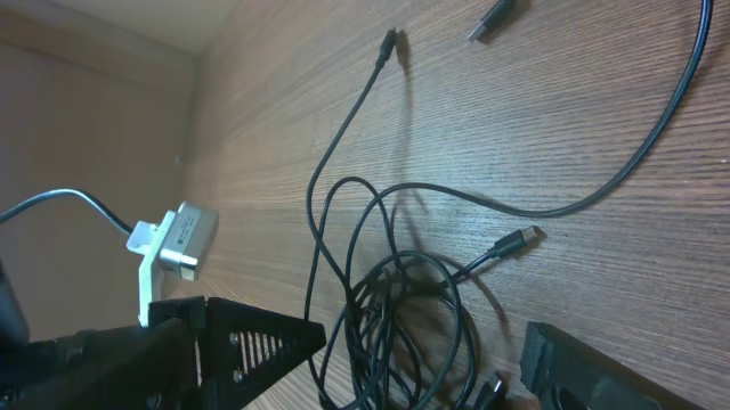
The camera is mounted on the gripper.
How far does the hand have to reach forward to get level with the small plug at (522,237) in inches?
Answer:
3.9
Is the small plug at (522,237) left or right of the robot hand?
Answer:
right
